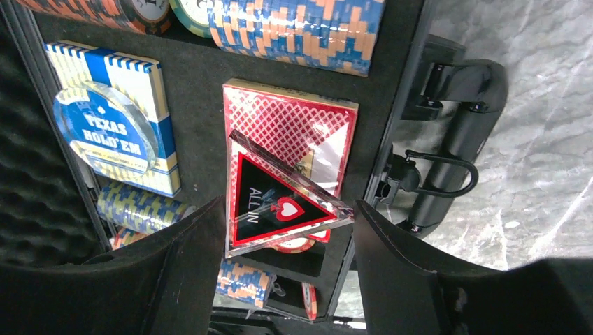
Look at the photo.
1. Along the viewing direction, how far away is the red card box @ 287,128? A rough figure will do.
It's about 149 mm away.
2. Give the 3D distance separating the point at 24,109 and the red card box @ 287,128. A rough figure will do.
Estimated: 188 mm.
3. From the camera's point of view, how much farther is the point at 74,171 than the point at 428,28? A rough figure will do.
The point at 74,171 sits 108 mm further back.
